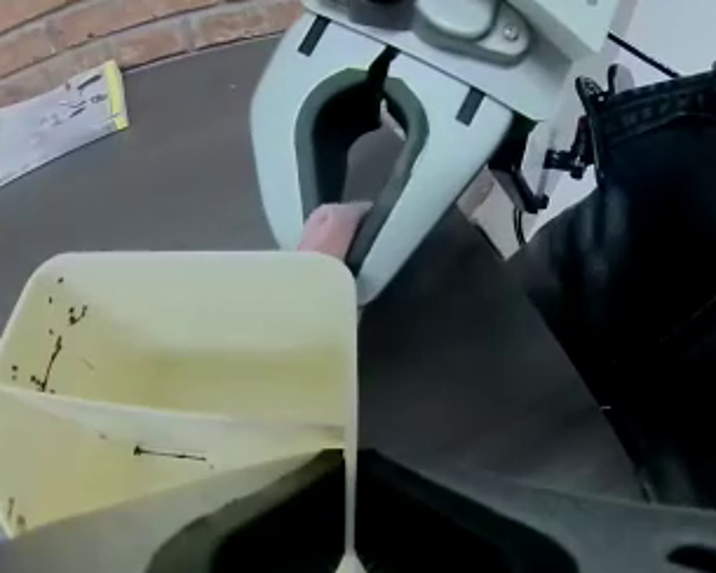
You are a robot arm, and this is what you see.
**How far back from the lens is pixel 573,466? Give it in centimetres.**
17.3 cm

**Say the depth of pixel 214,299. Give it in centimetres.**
13.4 cm

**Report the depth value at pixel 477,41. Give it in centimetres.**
10.1 cm

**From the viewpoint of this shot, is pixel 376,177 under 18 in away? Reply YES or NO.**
YES

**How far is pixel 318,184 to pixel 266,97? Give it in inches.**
1.6 in

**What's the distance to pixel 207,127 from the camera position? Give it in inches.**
13.2 in

